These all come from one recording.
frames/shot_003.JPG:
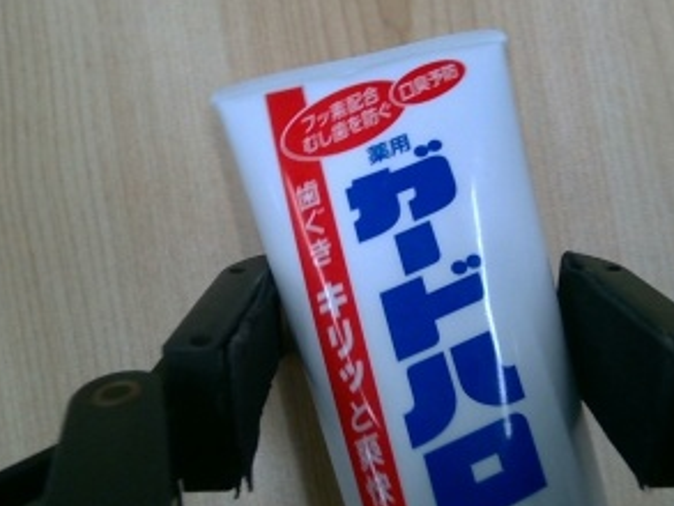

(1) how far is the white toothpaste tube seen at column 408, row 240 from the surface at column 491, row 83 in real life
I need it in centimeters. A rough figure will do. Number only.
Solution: 3
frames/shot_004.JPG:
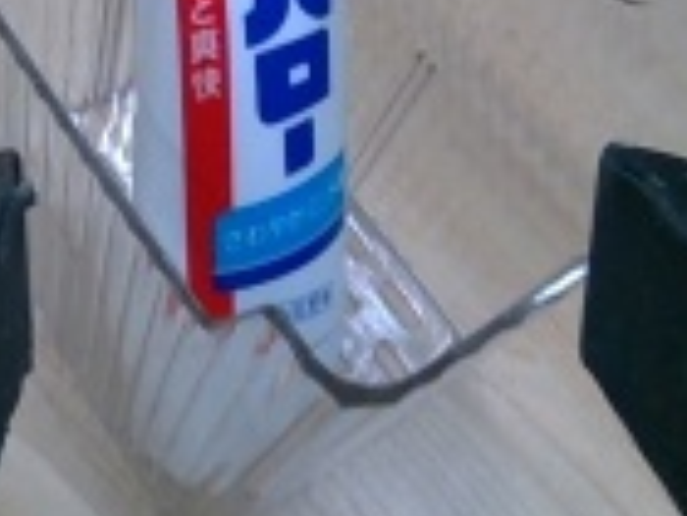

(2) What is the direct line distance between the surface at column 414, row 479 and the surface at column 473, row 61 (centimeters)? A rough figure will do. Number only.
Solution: 9
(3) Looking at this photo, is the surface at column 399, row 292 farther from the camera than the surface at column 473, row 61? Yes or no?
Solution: yes
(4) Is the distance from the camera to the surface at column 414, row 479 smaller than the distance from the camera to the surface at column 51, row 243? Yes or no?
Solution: no
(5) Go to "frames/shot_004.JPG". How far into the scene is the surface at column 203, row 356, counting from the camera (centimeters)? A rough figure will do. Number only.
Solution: 14
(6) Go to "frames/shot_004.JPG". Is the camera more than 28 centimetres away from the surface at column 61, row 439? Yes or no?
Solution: no
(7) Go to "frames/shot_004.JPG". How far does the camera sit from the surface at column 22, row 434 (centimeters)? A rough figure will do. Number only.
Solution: 21
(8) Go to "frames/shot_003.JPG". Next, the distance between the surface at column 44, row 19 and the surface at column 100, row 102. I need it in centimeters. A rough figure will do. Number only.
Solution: 2
